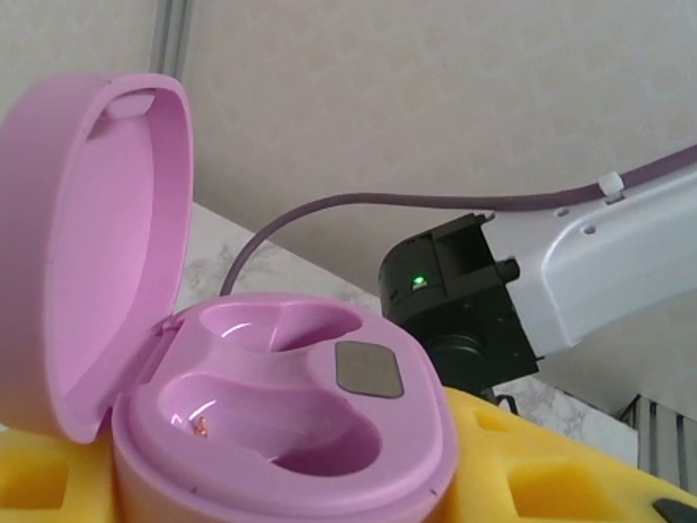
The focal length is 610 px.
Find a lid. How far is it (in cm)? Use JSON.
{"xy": [82, 204], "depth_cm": 7.7}
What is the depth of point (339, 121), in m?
0.787
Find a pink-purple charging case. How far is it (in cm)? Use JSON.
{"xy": [284, 435], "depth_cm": 7.2}
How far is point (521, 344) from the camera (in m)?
0.277
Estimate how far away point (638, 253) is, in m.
0.260
